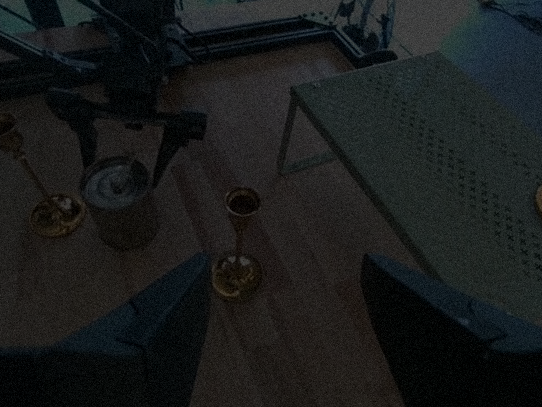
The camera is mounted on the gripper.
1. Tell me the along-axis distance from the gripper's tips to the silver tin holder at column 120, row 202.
26.8 cm
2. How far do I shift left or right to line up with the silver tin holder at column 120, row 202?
16.0 cm left
